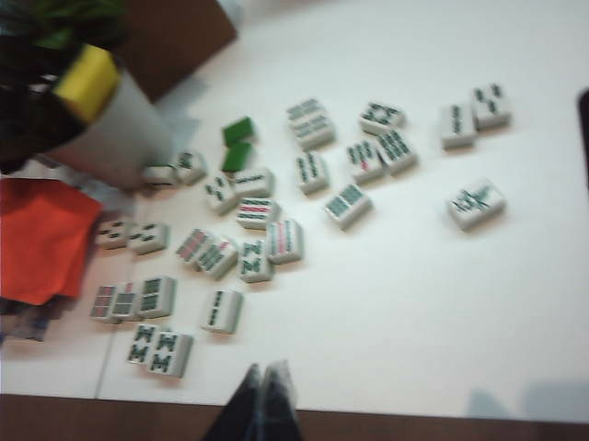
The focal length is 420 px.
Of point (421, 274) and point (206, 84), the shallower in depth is point (421, 274).
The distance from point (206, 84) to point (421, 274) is 19 in.
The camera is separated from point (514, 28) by 20 in.
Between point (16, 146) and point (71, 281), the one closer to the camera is point (16, 146).
